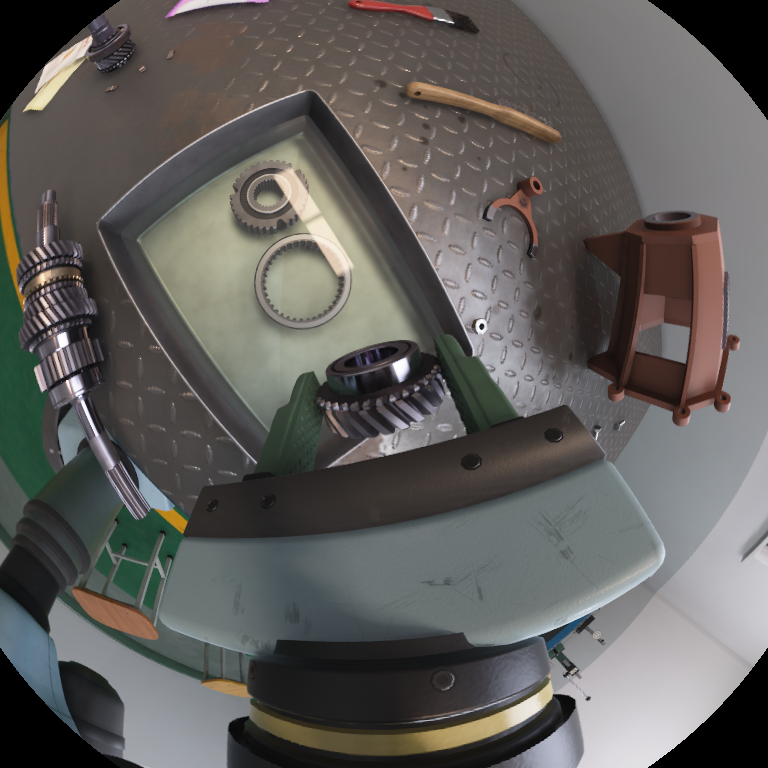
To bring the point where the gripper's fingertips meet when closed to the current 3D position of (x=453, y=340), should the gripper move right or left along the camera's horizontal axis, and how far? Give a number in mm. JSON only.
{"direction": "right", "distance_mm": 38}

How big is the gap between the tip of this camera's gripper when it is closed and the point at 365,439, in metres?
0.074

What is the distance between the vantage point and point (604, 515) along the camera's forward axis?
36mm

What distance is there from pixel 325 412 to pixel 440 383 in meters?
0.056

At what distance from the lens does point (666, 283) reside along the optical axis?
0.200 m

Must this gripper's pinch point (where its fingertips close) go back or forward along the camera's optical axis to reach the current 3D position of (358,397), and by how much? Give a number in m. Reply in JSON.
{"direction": "back", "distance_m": 0.032}

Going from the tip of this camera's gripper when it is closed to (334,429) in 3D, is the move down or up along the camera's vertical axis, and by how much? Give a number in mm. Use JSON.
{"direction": "down", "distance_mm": 30}

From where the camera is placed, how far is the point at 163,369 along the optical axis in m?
0.209

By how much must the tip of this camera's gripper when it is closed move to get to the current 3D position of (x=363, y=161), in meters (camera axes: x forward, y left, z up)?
(0.004, 0.011, 0.151)

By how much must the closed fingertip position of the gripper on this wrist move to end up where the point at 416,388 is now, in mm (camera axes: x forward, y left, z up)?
(-37, -17, -10)

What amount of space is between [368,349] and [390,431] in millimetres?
54

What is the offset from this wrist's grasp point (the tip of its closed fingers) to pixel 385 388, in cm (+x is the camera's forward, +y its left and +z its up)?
(-3.3, -0.4, -1.0)

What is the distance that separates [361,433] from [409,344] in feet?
0.171

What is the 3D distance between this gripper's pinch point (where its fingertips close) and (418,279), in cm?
10.8

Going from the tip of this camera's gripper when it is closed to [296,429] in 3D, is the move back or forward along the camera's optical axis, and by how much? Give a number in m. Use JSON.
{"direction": "back", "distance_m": 0.042}

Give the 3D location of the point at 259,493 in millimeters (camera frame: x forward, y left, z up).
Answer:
(66, 33, -29)

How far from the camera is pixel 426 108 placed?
0.216 m

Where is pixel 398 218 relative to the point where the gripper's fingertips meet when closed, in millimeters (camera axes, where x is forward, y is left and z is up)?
(26, -14, 112)

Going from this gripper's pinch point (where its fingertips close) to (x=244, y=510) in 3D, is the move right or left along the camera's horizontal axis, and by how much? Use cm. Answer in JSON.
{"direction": "left", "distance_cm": 3.2}

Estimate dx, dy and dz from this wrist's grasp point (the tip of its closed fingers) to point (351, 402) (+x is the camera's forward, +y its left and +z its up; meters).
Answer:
(-0.035, 0.010, -0.016)
